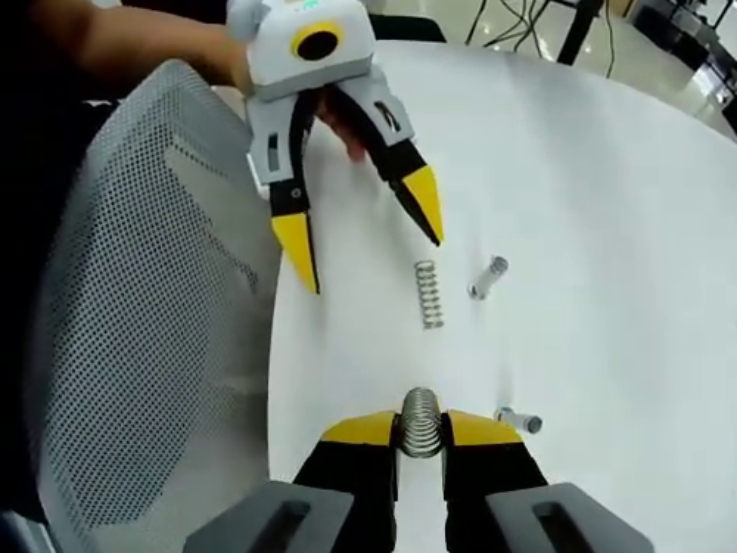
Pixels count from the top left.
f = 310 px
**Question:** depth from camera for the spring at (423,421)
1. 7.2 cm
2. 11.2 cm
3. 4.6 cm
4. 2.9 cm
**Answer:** 2. 11.2 cm

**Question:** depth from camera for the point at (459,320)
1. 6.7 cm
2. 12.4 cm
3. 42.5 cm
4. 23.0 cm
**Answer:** 4. 23.0 cm

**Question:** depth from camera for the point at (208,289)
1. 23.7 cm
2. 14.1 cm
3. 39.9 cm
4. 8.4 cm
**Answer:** 1. 23.7 cm

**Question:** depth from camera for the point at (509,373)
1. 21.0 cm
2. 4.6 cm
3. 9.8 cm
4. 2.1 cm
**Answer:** 1. 21.0 cm

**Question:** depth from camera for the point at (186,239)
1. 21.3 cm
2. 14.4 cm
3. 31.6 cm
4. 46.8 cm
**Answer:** 1. 21.3 cm

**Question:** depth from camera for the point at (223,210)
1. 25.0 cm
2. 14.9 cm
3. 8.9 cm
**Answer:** 1. 25.0 cm

